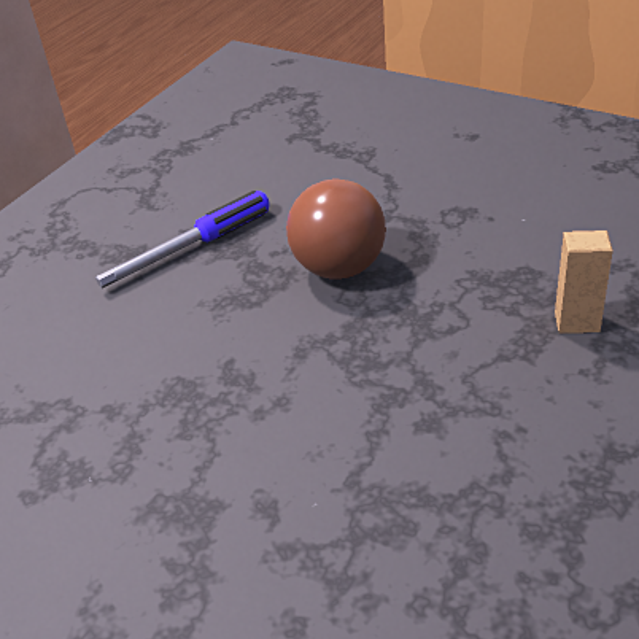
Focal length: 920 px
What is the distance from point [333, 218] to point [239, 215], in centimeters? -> 9.6
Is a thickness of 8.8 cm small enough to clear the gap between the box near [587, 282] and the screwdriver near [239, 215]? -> Yes
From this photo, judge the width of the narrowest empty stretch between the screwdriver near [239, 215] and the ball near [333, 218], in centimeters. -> 4.5
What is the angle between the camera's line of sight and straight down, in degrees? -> 48
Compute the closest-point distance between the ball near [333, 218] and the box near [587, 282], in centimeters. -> 9.8
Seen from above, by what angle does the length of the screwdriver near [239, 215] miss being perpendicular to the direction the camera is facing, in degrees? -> 37
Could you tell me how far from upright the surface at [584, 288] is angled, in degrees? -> 0
